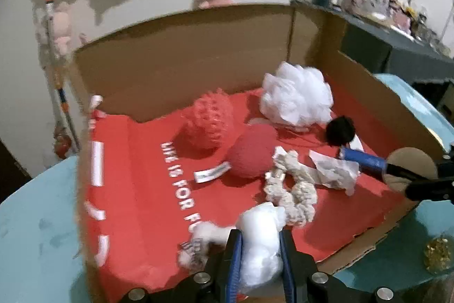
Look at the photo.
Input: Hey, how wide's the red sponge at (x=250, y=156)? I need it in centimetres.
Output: 4.0 centimetres
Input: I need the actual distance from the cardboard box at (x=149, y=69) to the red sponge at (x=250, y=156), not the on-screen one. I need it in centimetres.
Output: 16.4 centimetres
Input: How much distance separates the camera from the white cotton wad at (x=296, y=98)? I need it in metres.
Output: 0.230 metres
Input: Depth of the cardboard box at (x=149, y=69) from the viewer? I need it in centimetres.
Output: 20.7 centimetres
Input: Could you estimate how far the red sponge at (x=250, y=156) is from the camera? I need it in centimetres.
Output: 19.9 centimetres
